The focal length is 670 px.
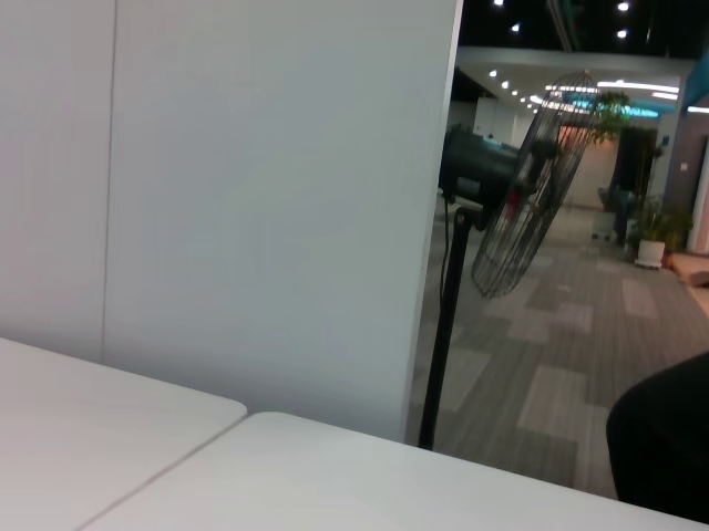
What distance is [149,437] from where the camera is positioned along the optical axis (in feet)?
2.116

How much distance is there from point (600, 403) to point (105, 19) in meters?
2.781

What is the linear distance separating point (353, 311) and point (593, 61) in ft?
22.088

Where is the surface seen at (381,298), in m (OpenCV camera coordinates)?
(0.037, 0.032, 0.727)

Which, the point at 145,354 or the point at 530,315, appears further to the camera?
the point at 530,315

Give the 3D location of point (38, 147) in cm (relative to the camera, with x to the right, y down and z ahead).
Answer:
(-38.0, -14.9, 83.8)

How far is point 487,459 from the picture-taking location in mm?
2349

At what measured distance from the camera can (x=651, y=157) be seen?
6.584m

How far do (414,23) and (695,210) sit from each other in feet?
21.979

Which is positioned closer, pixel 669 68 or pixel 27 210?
pixel 27 210

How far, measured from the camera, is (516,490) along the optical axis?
61.8 centimetres

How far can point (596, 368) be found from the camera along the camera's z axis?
3.476 meters

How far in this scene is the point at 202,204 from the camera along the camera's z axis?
2.564 ft

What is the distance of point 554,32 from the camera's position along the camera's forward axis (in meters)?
6.669

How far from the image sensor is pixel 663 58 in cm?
651.3

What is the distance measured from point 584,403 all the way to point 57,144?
105.68 inches

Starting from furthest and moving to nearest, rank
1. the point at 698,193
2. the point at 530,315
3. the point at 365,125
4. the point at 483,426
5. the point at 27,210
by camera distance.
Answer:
the point at 698,193
the point at 530,315
the point at 483,426
the point at 27,210
the point at 365,125

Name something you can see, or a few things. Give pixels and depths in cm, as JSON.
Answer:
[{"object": "white partition wall", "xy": [245, 199], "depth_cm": 76.3}, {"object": "standing fan", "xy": [521, 166], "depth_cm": 139.4}]
